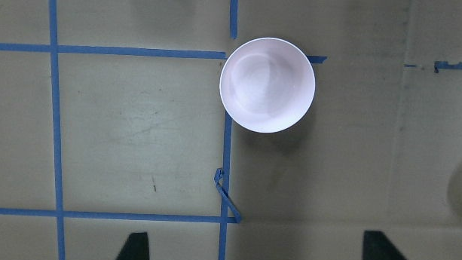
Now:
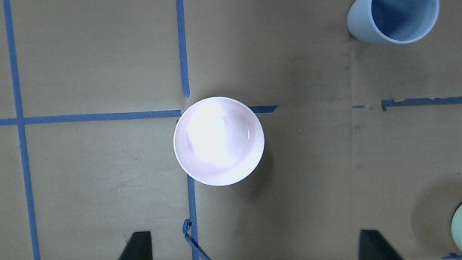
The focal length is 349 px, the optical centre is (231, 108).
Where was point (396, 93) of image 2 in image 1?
[450, 54]
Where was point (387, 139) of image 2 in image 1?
[435, 103]
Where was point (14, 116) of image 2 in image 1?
[48, 43]
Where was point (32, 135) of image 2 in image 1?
[65, 64]
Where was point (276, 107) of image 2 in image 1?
[325, 58]
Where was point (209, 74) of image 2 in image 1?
[259, 16]
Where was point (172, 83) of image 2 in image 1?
[219, 22]
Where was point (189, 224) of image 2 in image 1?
[222, 173]
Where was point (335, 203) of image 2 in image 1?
[374, 164]
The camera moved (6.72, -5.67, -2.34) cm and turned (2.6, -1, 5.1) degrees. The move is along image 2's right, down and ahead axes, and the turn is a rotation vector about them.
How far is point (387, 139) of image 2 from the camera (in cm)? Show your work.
In image 1: (435, 103)
Lens distortion: small
Without the rotation = (435, 103) rotated by (-2.6, 1, -5.1) degrees = (443, 100)
Disparity in x = 443 − 387 = 56 px
Pixels from centre = 443 − 231 = 212 px
Depth = (focal length × move right − pixels from centre × move ahead) ÷ disparity = (349 × 6.72 − 212 × (-2.34)) ÷ 56 = (2345.28 − (-496.08)) ÷ 56 = 2841.36 ÷ 56 = 50.7 cm
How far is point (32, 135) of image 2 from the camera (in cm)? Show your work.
In image 1: (65, 64)
Lens distortion: small
Without the rotation = (65, 64) rotated by (-2.6, 1, -5.1) degrees = (70, 95)
Disparity in y = 95 − 135 = -40 px
Pixels from centre = 95 − 108 = -13 px
Depth = (focal length × move down − pixels from centre × move ahead) ÷ disparity = (349 × (-5.67) − (-13) × (-2.34)) ÷ (-40) = (-1978.83 − 30.42) ÷ (-40) = -2009.25 ÷ (-40) = 50.2 cm
